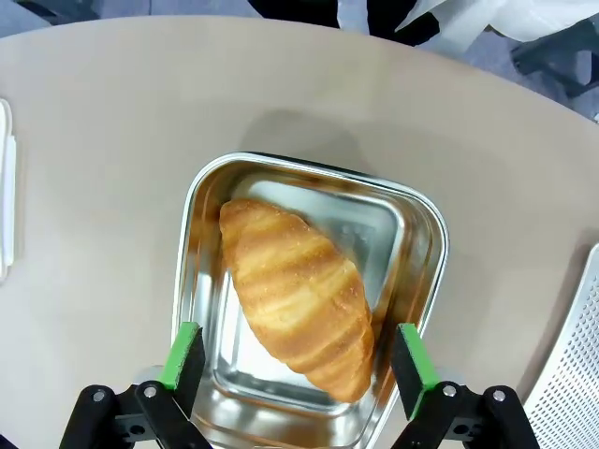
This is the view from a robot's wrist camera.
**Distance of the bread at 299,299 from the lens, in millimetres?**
168 mm.

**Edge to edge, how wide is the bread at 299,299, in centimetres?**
Probably around 7 cm.

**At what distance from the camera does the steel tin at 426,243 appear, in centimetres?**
17 cm from the camera.

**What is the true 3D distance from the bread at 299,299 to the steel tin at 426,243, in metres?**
It's about 0.07 m.

